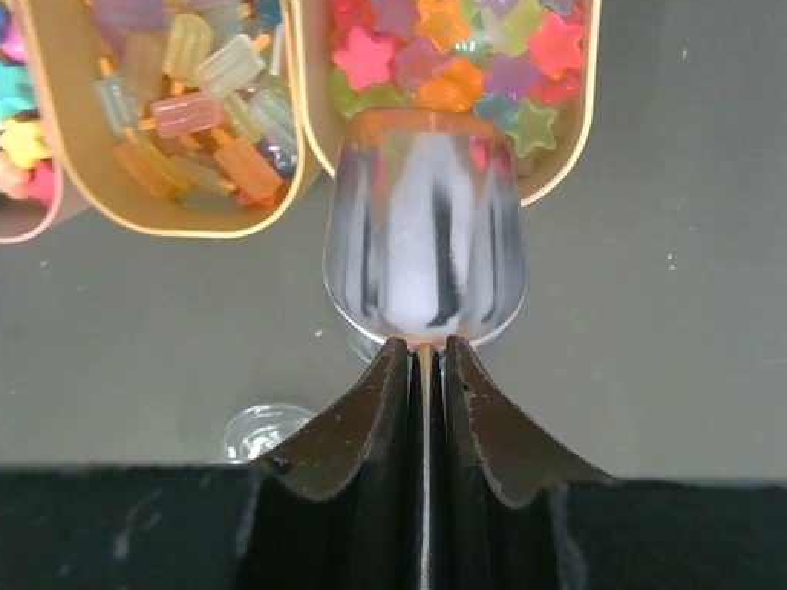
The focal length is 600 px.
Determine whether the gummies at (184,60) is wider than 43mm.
No.
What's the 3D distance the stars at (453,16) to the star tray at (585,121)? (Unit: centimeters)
6.4
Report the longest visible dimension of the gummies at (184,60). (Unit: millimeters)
28
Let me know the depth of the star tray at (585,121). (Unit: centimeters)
20.4
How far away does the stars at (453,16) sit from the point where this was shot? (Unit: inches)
8.7
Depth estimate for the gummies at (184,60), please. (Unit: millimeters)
238
